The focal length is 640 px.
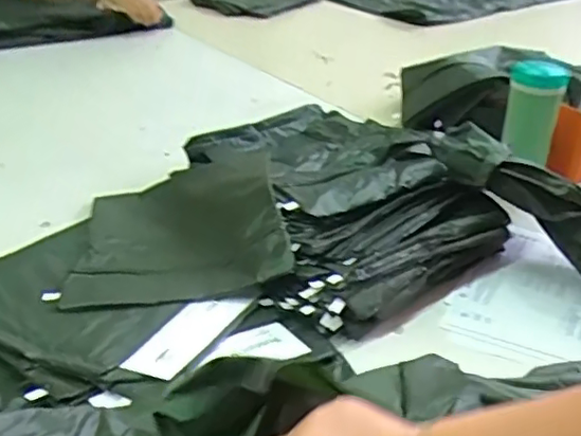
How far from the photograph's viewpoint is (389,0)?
1856mm

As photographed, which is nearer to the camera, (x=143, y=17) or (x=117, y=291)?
(x=117, y=291)

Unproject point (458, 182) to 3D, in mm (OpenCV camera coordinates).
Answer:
(210, -44, 798)

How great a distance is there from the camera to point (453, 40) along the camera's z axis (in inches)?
83.73

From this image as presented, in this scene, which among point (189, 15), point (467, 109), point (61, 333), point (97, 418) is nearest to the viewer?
point (97, 418)

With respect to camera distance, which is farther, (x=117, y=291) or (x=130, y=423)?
(x=117, y=291)

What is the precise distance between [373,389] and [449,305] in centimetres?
30.3

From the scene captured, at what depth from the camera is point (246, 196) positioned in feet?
2.67

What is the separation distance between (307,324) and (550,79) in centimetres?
53.3

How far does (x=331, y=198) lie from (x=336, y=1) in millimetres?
1194

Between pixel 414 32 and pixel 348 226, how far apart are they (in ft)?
4.37

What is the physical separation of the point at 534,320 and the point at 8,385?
555mm

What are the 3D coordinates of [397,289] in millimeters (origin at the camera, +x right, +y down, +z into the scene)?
(118, 79, 705)

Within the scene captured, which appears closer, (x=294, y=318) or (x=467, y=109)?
(x=294, y=318)

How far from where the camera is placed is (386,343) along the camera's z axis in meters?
0.69

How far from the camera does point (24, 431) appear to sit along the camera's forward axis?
474mm

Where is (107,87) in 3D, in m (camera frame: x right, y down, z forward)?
(-0.389, -0.278, 1.358)

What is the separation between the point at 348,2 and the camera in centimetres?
181.6

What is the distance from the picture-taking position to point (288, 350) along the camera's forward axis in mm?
645

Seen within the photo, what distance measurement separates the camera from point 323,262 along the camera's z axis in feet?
2.35

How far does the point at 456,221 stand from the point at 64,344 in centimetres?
46.5

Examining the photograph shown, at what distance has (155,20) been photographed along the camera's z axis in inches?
59.58

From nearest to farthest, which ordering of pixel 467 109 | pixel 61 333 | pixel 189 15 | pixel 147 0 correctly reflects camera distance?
1. pixel 61 333
2. pixel 467 109
3. pixel 147 0
4. pixel 189 15
